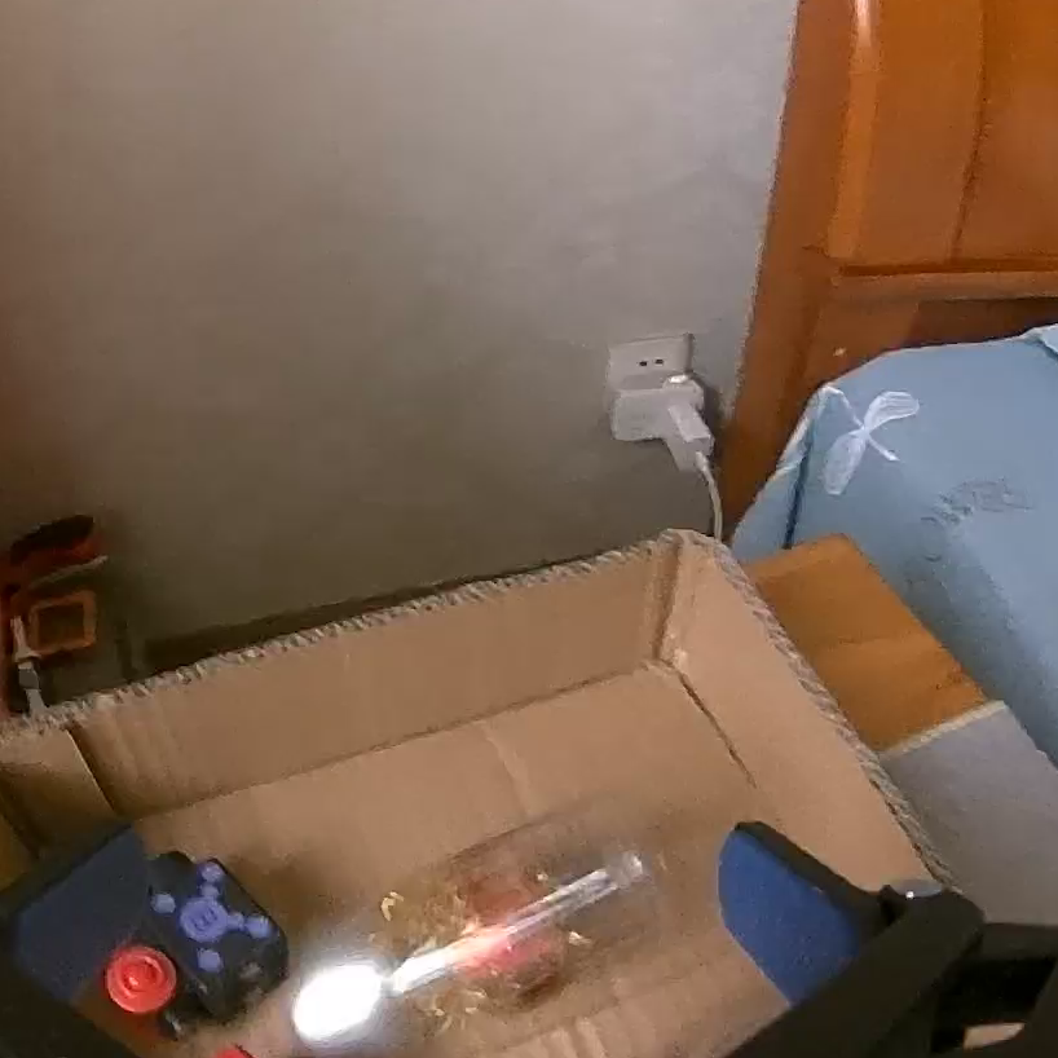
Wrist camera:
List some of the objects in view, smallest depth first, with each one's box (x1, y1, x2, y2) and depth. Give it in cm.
red round button: [103, 945, 178, 1015], 24.0 cm
dark blue cube toy: [132, 852, 287, 1022], 25.1 cm
white charger: [609, 370, 724, 539], 88.7 cm

